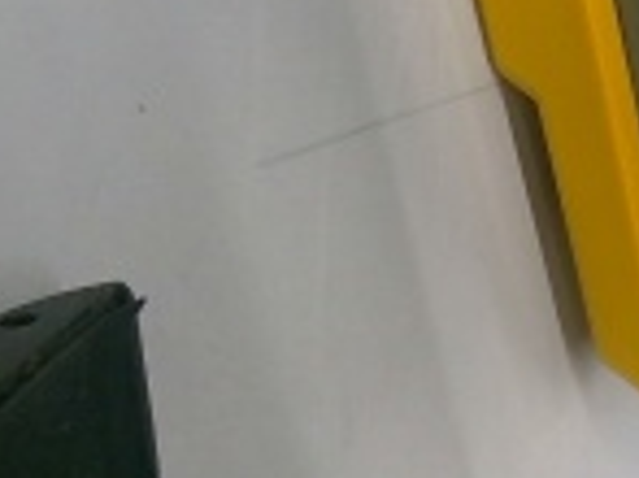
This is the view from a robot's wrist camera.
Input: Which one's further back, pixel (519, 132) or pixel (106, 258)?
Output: pixel (519, 132)
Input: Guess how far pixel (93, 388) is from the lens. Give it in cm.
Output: 7.5 cm
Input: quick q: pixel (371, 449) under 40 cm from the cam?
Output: yes
